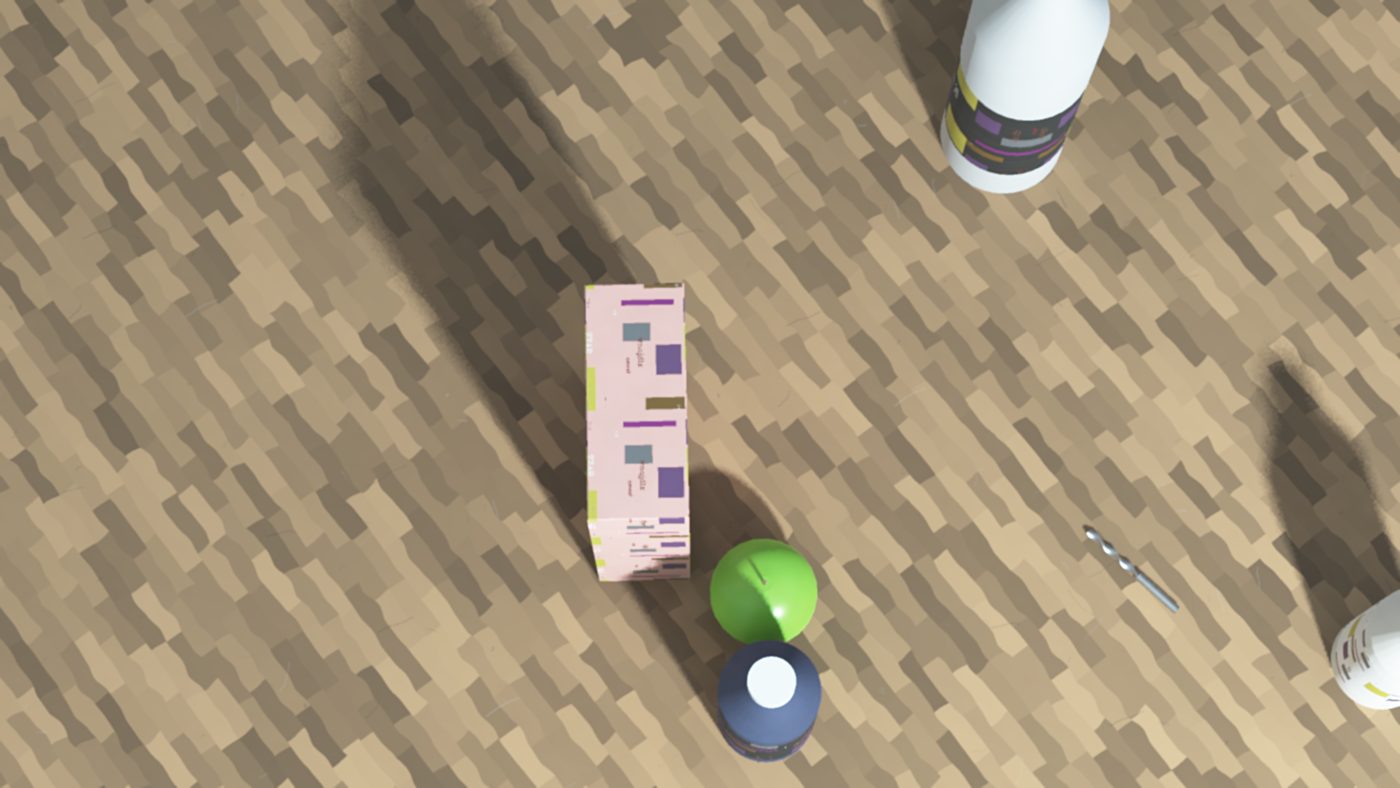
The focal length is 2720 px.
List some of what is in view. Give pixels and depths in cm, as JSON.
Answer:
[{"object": "box", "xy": [637, 431], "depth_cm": 168.4}, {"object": "bottle", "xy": [768, 700], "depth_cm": 170.0}]

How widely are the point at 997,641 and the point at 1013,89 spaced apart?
38.6cm

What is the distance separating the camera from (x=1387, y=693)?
5.901 ft

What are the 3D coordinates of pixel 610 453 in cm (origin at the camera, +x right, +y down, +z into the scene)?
(-5.5, 3.7, 168.1)

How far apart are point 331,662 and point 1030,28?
640mm

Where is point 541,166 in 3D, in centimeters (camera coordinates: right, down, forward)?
(-11.4, -16.3, 195.3)

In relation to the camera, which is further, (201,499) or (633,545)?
(201,499)

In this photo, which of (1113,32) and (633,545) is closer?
(633,545)

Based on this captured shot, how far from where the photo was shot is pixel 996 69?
1.735 meters

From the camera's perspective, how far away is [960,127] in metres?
1.875

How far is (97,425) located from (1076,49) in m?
0.728

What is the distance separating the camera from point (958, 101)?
6.064ft

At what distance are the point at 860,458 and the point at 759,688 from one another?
0.255m

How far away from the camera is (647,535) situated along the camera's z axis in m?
1.722

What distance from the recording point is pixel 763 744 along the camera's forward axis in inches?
68.93

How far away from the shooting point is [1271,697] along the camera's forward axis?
6.109ft

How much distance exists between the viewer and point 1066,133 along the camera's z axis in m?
1.882

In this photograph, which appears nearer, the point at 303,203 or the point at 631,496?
the point at 631,496
